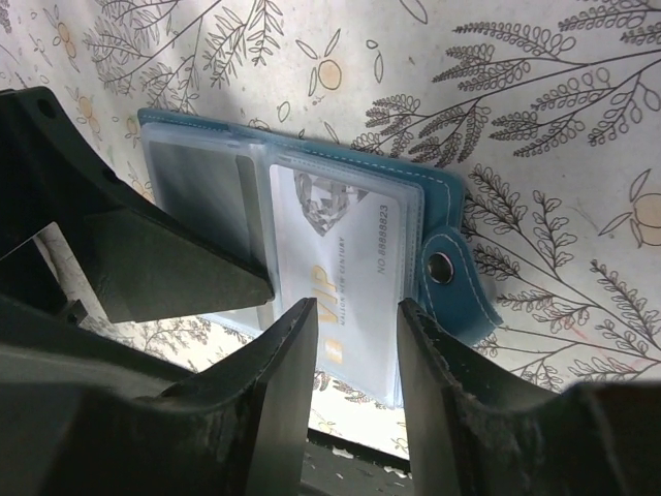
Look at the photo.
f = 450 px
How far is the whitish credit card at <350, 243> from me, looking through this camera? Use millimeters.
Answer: 154 mm.
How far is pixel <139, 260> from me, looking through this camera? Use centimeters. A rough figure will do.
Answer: 18 cm.
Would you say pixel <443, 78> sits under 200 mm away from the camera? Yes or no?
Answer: Yes.
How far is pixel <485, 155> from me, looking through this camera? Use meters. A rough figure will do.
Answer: 0.12 m.
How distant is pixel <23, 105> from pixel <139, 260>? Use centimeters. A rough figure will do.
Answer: 7 cm.
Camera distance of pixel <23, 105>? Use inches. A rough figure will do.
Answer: 6 in.
